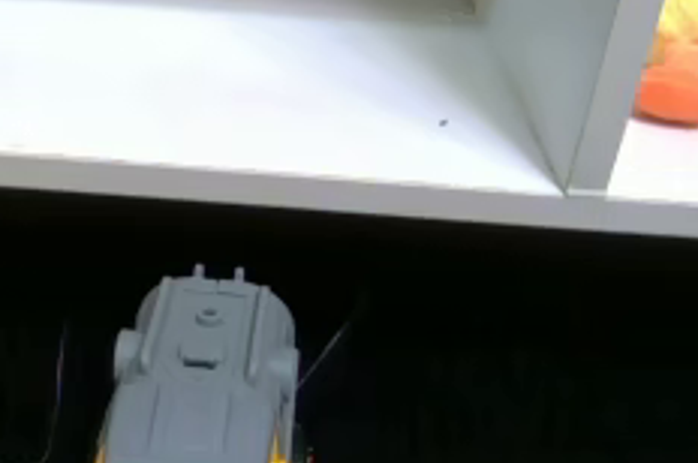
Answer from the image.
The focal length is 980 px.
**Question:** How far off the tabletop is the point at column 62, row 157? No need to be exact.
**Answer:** 4 in

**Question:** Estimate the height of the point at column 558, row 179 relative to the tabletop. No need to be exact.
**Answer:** 4 in

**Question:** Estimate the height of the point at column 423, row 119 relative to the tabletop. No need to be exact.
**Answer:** 4 in

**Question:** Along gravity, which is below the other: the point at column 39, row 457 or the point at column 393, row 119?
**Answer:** The point at column 39, row 457

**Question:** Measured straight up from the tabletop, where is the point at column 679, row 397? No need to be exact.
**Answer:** 0 in

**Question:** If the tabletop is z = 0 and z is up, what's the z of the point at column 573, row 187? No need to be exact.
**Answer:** 4 in

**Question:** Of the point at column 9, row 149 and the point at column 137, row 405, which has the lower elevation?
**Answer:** The point at column 137, row 405

